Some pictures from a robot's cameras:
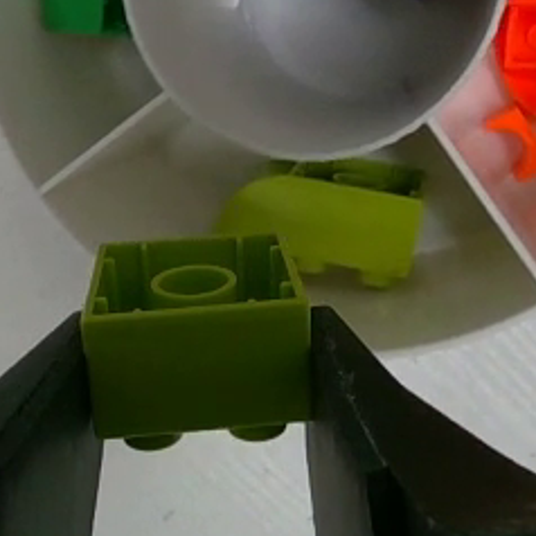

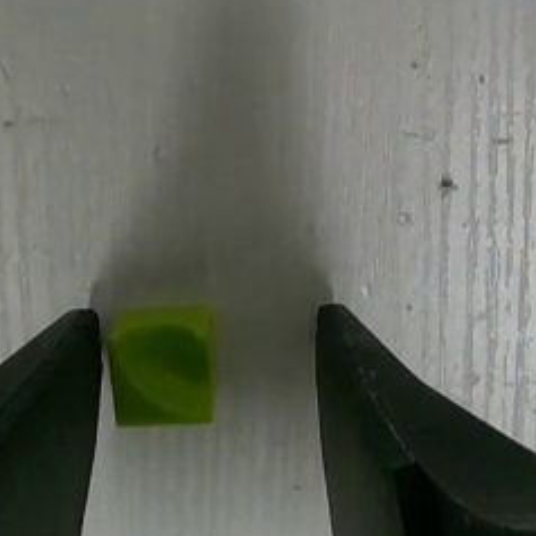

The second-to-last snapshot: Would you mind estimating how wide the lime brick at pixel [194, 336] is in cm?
3.2 cm
